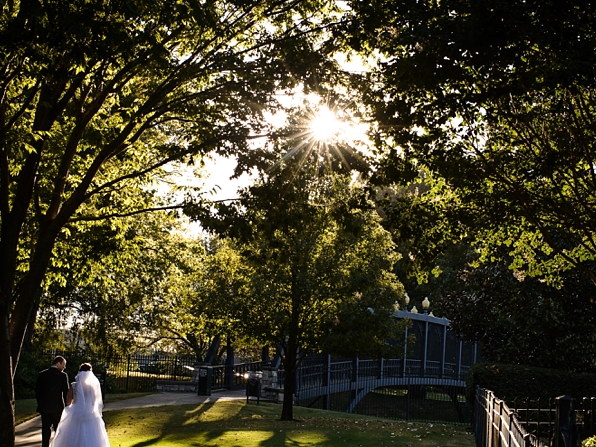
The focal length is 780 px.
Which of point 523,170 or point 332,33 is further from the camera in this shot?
point 523,170

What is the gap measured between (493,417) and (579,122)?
4.30 m

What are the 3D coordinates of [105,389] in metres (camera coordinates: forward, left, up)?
(32.45, 7.82, -6.79)

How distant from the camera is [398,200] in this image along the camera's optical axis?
1262cm

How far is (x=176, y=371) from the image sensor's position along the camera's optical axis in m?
37.0

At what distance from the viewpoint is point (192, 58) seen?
890 centimetres

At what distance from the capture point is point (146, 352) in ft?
137

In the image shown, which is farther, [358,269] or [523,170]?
[358,269]

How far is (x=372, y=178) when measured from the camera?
371 inches

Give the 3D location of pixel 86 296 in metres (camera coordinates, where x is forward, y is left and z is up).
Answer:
(31.66, 8.34, -2.90)

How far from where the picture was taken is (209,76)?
9824mm

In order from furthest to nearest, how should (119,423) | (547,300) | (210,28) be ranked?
(547,300) → (119,423) → (210,28)

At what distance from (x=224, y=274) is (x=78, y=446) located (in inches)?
433

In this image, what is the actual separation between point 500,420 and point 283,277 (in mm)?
14223

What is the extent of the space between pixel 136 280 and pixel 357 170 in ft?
66.2

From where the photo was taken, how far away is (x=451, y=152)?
10.0 m

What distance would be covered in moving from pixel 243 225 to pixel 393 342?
2755 centimetres

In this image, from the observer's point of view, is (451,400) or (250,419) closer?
(250,419)

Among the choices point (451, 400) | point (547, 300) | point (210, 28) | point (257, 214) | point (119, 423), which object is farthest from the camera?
point (451, 400)

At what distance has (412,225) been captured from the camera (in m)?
12.1

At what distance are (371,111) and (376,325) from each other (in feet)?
50.8

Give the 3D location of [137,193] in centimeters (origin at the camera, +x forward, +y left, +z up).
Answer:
(1434, 287, 53)

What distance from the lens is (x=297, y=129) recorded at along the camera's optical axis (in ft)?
31.1
